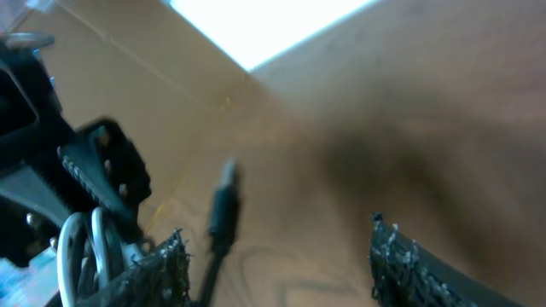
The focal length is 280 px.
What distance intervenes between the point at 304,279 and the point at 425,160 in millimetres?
181

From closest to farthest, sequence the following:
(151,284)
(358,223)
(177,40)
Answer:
(151,284) < (358,223) < (177,40)

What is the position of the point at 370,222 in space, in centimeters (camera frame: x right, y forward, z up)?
(10.3, 28.5, -7.2)

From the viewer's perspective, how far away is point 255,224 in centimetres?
44.7

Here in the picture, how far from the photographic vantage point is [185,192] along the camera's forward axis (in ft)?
2.697

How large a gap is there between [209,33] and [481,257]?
1008 millimetres

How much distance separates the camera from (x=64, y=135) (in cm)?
18.1

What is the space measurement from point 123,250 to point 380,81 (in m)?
0.389

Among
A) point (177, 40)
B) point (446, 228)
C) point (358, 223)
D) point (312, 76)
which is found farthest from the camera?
point (177, 40)

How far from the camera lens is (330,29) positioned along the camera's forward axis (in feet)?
2.185

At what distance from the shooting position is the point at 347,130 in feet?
1.314

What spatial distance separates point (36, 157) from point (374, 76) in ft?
1.351

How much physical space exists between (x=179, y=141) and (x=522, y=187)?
0.916 meters

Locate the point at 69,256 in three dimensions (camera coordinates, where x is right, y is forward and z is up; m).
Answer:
(-0.085, 0.116, -0.044)

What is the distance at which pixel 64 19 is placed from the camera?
31.14 inches

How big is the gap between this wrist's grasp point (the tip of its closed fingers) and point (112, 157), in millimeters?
164

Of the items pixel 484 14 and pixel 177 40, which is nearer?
pixel 484 14

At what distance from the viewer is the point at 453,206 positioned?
0.759ft

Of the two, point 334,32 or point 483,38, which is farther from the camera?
point 334,32

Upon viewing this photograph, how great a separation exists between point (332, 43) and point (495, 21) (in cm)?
34.3

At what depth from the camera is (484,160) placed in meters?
0.233

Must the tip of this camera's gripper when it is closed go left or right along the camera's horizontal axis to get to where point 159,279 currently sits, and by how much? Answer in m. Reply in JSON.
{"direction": "left", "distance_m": 0.031}

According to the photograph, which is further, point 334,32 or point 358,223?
point 334,32

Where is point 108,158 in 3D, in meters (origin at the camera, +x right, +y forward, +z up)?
(-0.119, 0.202, -0.004)

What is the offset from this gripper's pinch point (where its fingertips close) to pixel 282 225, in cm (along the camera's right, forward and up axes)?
(1.8, 29.8, -6.9)

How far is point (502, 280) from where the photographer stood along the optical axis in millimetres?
183

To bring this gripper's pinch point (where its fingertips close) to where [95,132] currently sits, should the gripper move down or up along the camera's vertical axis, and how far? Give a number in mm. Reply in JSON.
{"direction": "up", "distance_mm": 49}
